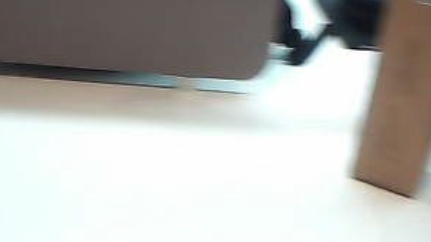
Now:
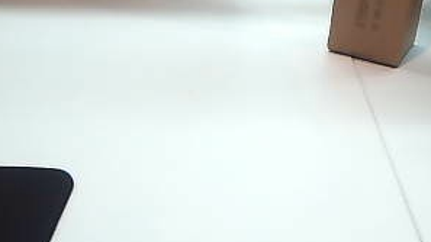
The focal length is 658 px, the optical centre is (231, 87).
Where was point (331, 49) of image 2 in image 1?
[352, 176]
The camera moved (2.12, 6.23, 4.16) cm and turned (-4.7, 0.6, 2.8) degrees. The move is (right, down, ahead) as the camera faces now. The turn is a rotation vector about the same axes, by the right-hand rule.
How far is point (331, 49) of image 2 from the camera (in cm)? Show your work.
Same point in image 1: (352, 176)
Lens distortion: small
With the camera's turn undone = (352, 176) rotated by (4.7, -0.6, -2.8) degrees = (347, 116)
Disparity in y = 116 − 49 = 67 px
Pixels from centre = 116 − 87 = 29 px
Depth = (focal length × move down − pixels from centre × move ahead) ÷ disparity = (658 × 6.23 − 29 × 4.16) ÷ 67 = (4099.34 − 120.64) ÷ 67 = 3978.7 ÷ 67 = 59.4 cm
